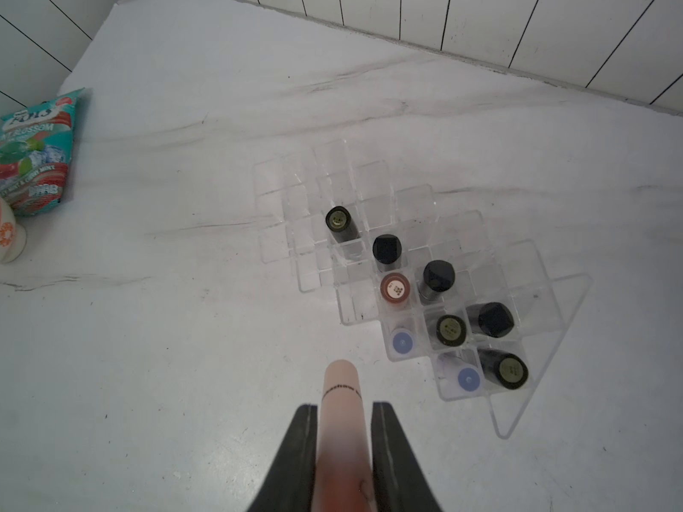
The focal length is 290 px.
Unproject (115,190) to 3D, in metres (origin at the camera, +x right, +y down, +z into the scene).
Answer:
(-0.283, -0.077, 0.362)

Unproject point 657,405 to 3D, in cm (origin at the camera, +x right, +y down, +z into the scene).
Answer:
(23.5, 10.3, 21.1)

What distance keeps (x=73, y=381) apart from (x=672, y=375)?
551mm

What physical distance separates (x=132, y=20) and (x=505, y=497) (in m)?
0.70

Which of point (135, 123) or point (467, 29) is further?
point (135, 123)

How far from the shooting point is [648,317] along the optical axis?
0.734 ft

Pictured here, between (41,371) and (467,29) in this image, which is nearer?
(467,29)

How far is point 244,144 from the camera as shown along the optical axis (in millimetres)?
338

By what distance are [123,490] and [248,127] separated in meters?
0.37

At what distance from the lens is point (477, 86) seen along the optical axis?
0.29m

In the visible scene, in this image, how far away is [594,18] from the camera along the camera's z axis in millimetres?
245

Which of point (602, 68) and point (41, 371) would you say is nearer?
point (602, 68)

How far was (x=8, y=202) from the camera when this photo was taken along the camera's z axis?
364mm

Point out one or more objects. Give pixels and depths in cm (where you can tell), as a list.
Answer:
- lilac-capped tube [403, 342]: 18.0 cm
- clear plastic stepped organizer [557, 310]
- slim pale pink lipstick tube [339, 380]
- table [124, 376]: 30.3 cm

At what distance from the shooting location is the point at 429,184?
28.2 centimetres

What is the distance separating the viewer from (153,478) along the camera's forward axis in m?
0.27

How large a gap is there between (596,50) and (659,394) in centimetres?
27.8

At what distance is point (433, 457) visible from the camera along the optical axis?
23.2 centimetres
